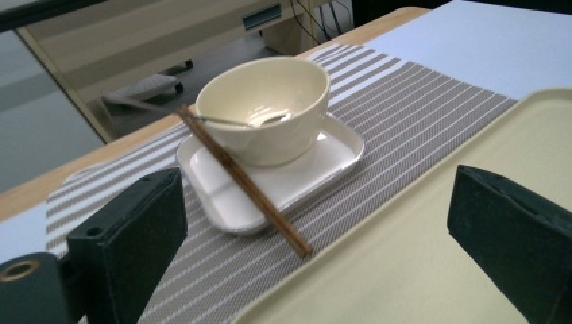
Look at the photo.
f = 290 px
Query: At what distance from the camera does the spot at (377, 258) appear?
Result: Roughly 0.197 m.
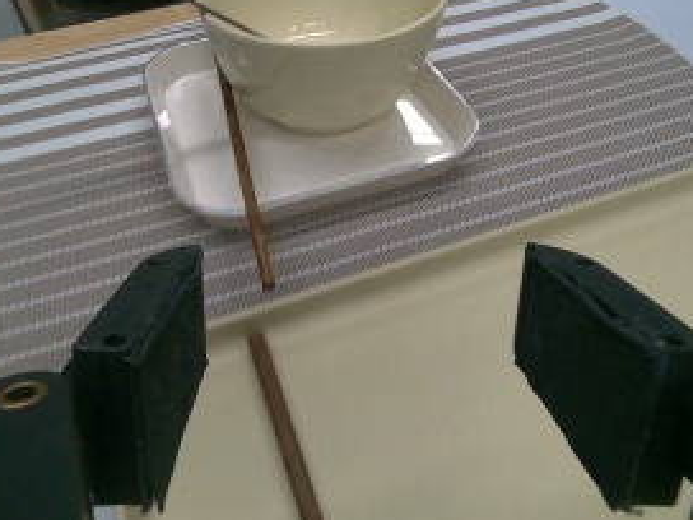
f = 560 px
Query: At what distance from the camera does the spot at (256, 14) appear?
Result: Roughly 0.297 m.
